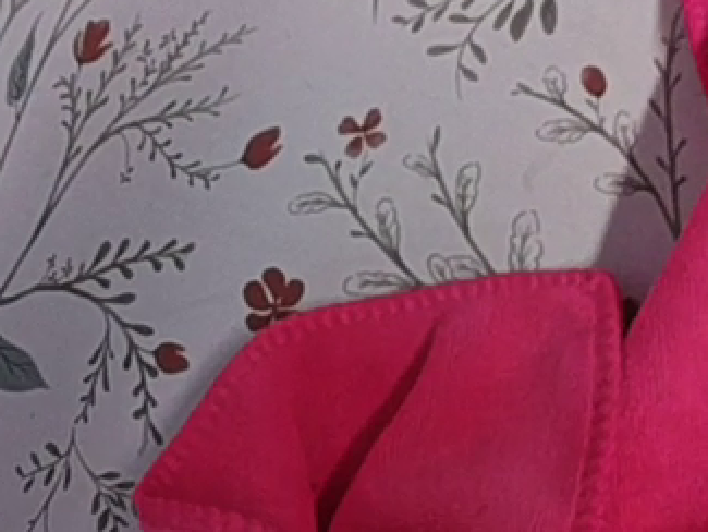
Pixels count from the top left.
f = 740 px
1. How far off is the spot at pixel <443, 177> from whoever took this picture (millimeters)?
168 millimeters
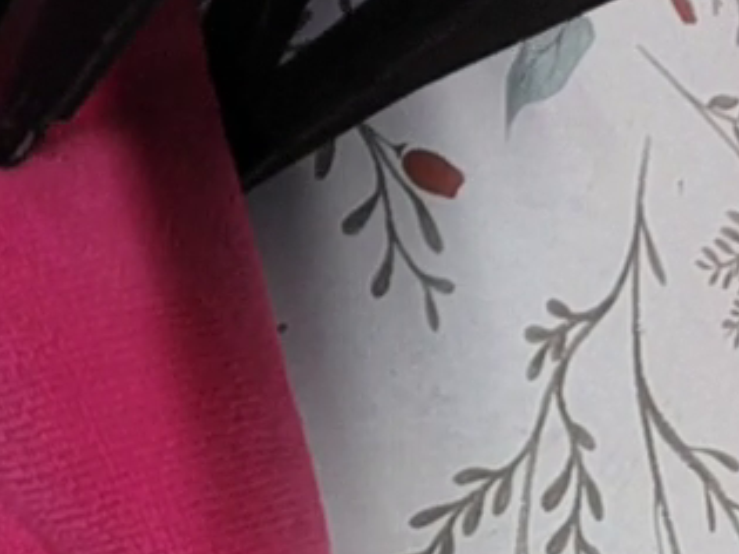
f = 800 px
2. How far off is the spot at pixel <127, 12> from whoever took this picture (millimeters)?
68 millimeters
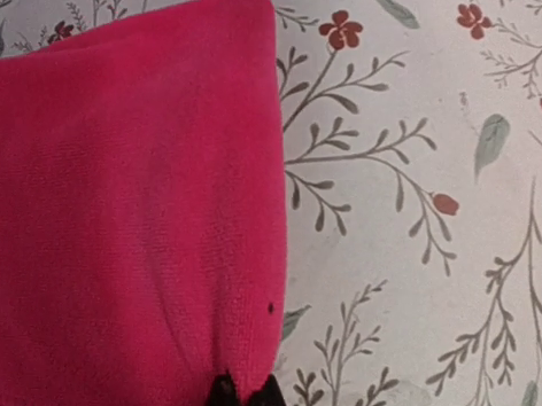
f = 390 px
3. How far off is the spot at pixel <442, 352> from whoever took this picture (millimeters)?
123 millimeters
